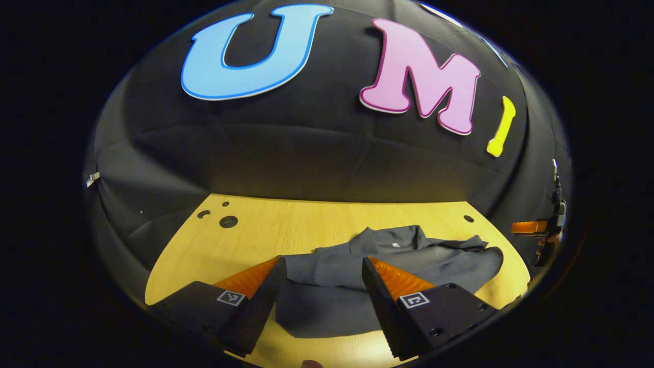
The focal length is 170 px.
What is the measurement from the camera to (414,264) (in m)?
0.296

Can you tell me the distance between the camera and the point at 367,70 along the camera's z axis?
224mm

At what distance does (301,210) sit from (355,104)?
347 mm

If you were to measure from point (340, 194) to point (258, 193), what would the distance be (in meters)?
0.255

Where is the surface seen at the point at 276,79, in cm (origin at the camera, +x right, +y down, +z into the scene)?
(-9.1, -22.4, 22.7)

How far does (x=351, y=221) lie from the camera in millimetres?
443

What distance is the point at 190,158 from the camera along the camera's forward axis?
0.342 meters

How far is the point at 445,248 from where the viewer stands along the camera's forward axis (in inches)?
12.61

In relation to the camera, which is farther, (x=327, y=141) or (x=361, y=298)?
(x=327, y=141)

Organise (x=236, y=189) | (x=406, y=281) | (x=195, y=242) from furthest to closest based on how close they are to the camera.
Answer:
(x=236, y=189) > (x=195, y=242) > (x=406, y=281)

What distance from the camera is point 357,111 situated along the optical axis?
0.292 m

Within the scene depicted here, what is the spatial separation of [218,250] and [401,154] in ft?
1.682

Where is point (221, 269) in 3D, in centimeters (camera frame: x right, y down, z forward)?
(-22.0, 19.4, 24.8)

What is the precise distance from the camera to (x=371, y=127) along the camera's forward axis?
1.042 feet

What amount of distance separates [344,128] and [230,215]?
400mm

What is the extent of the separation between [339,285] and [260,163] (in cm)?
35.8

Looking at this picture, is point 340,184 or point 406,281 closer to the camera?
point 406,281

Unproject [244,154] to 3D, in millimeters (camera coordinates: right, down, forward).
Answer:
(-203, -91, 360)

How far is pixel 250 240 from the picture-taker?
34.0 centimetres

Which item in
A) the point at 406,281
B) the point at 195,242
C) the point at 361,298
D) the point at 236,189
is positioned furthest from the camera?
the point at 236,189

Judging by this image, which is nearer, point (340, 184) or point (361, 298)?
point (361, 298)

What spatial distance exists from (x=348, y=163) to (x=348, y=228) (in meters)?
0.190

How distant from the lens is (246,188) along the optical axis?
45.6 centimetres
